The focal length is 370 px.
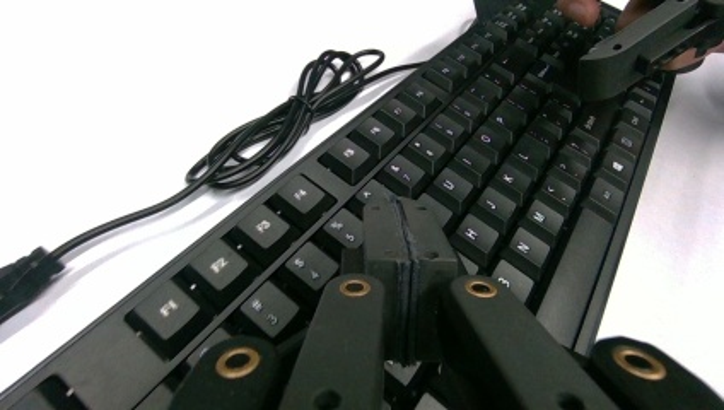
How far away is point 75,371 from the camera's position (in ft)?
0.320

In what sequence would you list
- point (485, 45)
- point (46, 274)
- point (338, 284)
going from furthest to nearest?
point (485, 45)
point (46, 274)
point (338, 284)

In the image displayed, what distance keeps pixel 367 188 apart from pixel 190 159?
8.4 cm

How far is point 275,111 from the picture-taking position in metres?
0.178

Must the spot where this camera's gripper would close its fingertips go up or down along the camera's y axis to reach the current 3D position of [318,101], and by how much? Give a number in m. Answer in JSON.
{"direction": "up", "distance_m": 0.059}

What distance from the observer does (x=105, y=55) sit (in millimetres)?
198

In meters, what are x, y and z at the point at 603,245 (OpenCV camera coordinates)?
(0.101, 0.017, 0.154)

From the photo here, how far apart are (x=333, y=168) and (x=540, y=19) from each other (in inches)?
8.26

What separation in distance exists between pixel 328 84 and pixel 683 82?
0.262 m

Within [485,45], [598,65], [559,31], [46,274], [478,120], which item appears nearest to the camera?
[46,274]

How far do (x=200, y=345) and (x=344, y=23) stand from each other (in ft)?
0.740

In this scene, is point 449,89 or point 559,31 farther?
point 559,31

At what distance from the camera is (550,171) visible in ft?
0.565

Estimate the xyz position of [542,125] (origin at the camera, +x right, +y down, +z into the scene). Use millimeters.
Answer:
(93, -41, 191)

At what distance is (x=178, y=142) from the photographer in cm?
17.2

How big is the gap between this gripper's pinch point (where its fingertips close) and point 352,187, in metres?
0.040

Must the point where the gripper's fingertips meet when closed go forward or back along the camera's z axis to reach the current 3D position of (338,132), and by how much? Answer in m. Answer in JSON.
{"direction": "forward", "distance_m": 0.052}

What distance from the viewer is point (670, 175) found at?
0.208 meters

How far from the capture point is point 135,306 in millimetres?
107

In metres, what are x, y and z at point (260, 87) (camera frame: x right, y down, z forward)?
(-0.056, -0.064, 0.203)

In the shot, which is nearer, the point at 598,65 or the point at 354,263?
the point at 354,263

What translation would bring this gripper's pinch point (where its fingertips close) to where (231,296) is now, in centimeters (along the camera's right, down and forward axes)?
(-5.0, 2.1, 0.2)

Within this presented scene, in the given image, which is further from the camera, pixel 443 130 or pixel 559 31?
pixel 559 31

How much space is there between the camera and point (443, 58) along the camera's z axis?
208 mm

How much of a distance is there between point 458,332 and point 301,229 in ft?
0.266

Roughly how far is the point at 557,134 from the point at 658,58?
0.051m

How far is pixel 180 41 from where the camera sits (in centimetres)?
21.6
